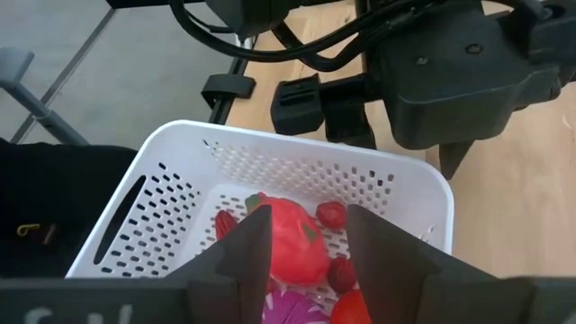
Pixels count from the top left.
<question>Poking the white perforated plastic tupperware so it moves away from the image's vertical centre line: left or right side?</question>
<answer>right</answer>
<question>Tracing a straight line with your finger from the large red-pink toy fruit at (292, 240) toward the white perforated plastic tupperware, do you move left or right?</question>
<answer>left</answer>
